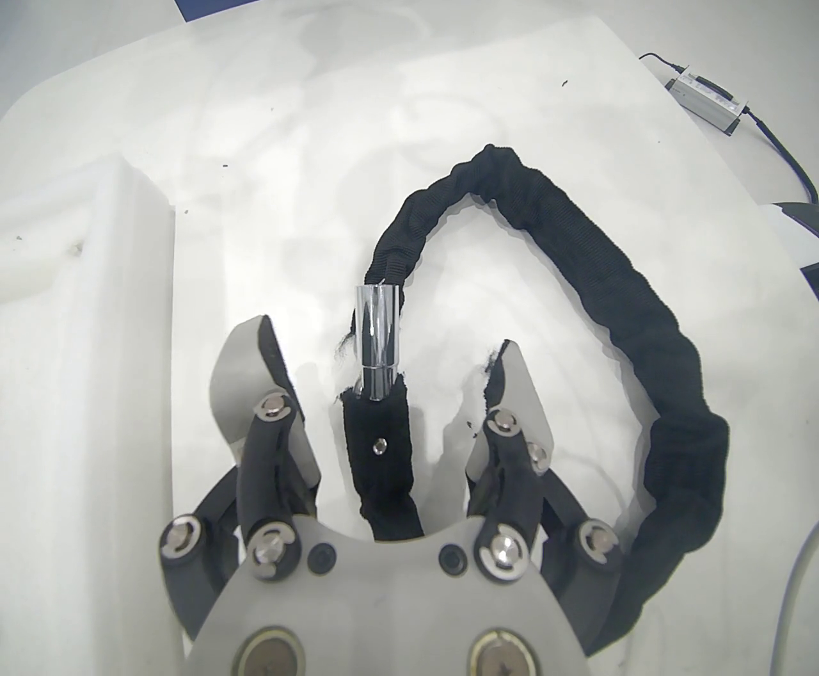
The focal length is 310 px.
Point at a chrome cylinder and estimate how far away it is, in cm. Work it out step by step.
Pixel: (380, 343)
Endpoints: (377, 284), (377, 401)
Span in pixels = 401 − 284 = 117 px
Actual span ≈ 5.0 cm
Depth = focal length × actual span / span in pixels = 310 × 5.0 / 117 = 13.2 cm
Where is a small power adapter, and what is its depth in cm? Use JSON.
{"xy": [703, 96], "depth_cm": 92.7}
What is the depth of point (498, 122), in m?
0.210
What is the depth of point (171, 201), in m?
0.211
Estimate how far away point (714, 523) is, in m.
0.108
